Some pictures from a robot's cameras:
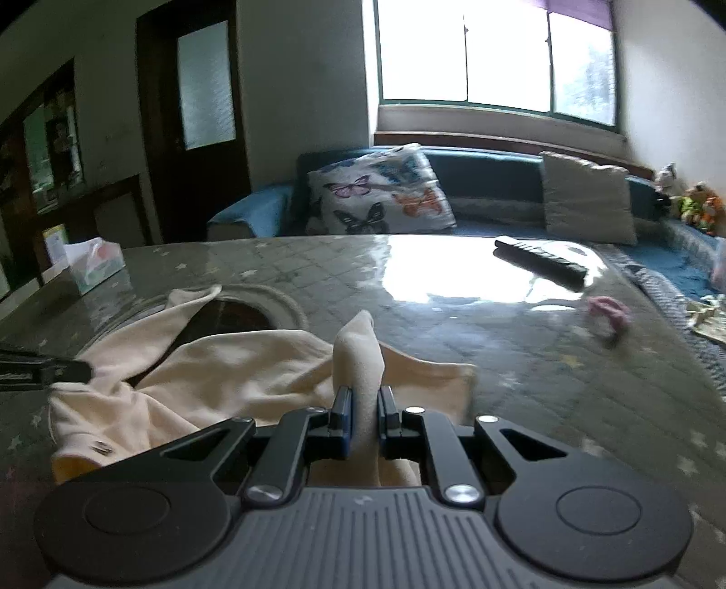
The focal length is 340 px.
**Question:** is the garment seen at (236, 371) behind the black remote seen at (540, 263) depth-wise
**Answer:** No.

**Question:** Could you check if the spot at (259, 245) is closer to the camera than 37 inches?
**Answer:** Yes.

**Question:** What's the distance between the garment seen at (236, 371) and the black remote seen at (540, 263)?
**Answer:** 17.3 inches.

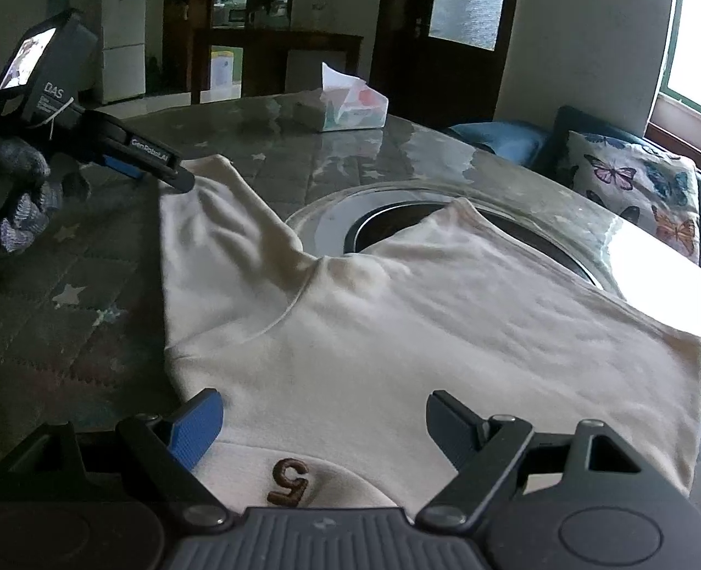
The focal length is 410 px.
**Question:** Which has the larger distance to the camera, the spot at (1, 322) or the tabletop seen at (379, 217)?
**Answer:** The tabletop seen at (379, 217).

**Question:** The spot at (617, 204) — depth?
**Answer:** 48.5 inches.

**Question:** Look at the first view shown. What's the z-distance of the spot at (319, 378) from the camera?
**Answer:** 10.5 inches.

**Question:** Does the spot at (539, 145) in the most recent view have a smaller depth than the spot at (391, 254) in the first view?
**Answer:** No.

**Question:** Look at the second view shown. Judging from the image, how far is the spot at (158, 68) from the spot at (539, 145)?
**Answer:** 164.7 inches.

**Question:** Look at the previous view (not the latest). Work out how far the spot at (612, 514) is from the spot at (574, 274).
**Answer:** 18.4 inches.

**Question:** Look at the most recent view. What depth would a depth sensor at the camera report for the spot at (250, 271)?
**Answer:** 10.3 inches.

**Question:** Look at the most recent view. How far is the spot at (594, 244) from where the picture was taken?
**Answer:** 16.1 inches.

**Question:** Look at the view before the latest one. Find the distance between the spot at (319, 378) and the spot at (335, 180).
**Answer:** 57.4 inches.

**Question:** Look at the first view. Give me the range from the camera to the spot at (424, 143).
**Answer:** 78.8 inches.

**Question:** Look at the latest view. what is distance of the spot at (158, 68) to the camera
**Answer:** 150.6 inches.

